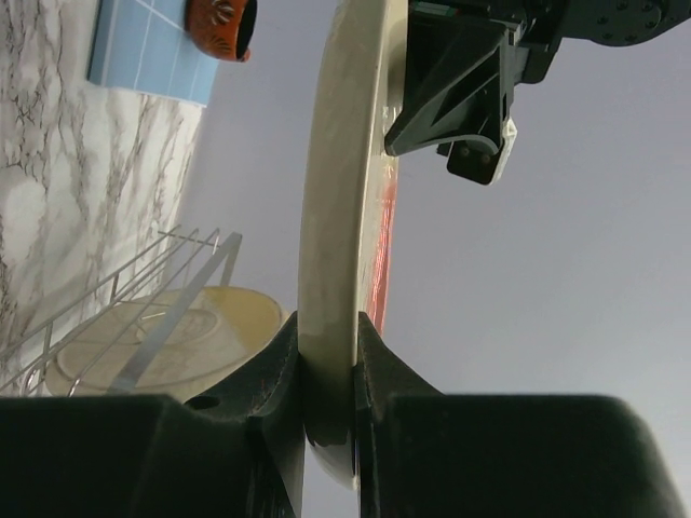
The estimated depth of point (136, 163) from the camera is 45.0 centimetres.
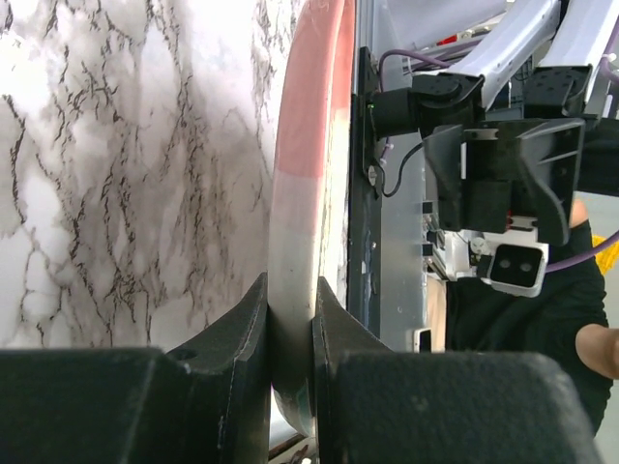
The estimated depth of point (542, 159) from the camera is 26.9 centimetres.
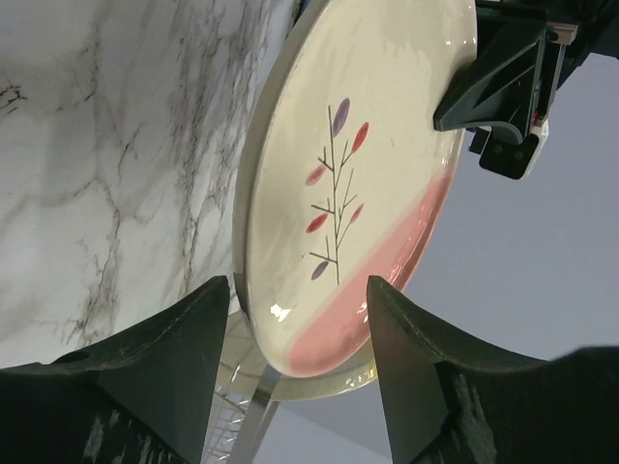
The estimated depth of point (60, 157) from the camera is 15.8 centimetres.
